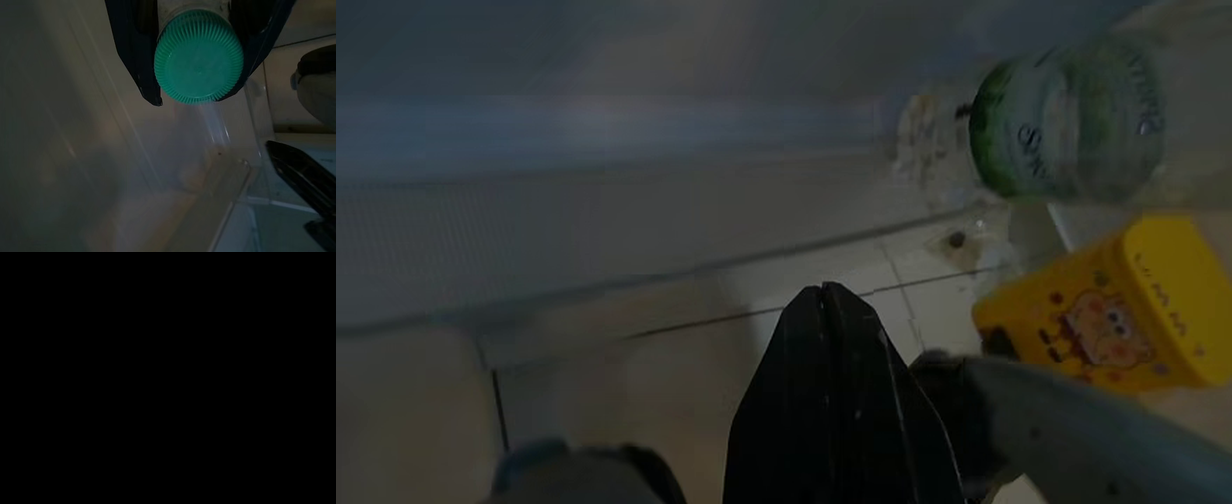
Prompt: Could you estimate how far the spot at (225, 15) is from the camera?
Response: ~6.7 centimeters.

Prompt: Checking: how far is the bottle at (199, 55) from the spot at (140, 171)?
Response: ~20.1 centimeters.

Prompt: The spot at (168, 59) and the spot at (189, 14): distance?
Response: ~1.4 centimeters.

